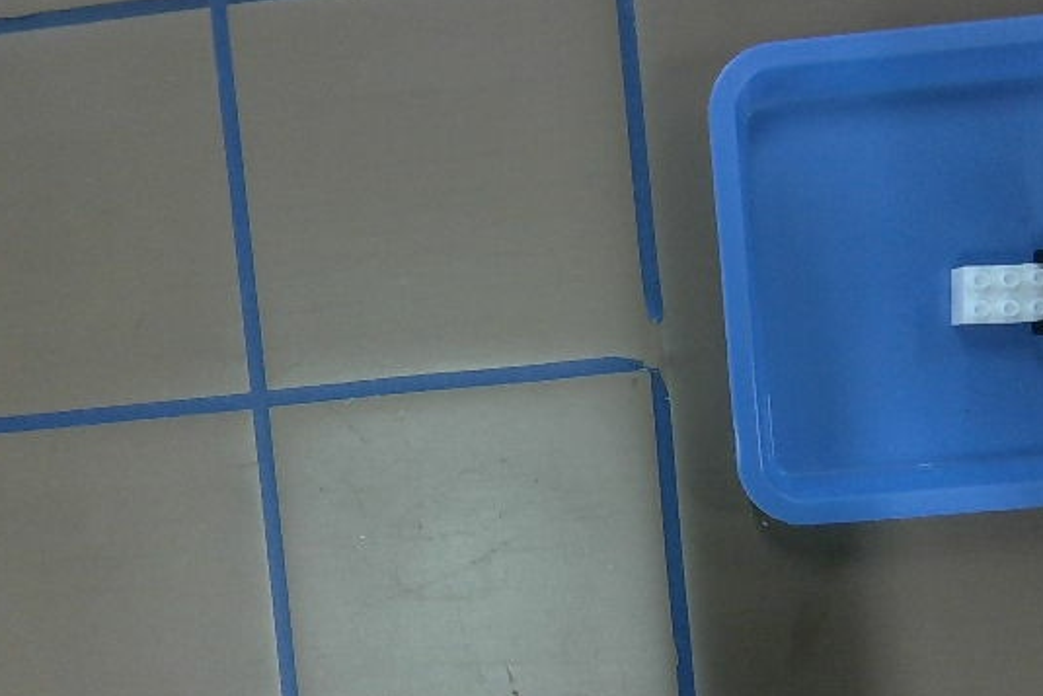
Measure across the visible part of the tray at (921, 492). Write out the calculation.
Actual size: about 26.3 cm
Edges: (947, 26), (985, 510)
Apparent size = sqrt((985 - 947)^2 + (510 - 26)^2) = 485 px
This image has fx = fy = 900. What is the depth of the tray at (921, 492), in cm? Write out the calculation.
Distance from the camera = focal length * actual size / apparent size = 900 * 26.3 / 485 = 48.8 cm
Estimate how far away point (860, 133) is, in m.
0.52
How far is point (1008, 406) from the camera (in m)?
0.52
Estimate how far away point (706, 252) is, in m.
0.53
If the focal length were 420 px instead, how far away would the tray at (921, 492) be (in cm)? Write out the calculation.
Distance from the camera = focal length * actual size / apparent size = 420 * 26.3 / 485 = 22.8 cm
